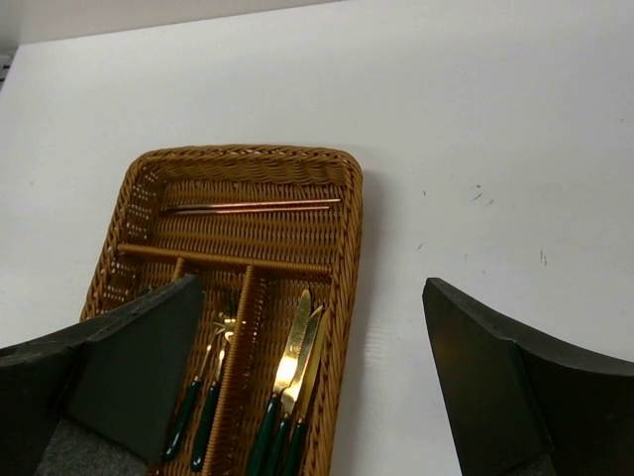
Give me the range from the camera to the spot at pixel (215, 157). 0.44 m
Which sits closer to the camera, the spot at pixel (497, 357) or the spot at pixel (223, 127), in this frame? the spot at pixel (497, 357)
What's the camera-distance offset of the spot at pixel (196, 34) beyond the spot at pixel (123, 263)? 0.14 m
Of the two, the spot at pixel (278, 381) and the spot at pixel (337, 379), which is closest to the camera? the spot at pixel (337, 379)
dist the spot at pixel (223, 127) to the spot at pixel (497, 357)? 0.51 m
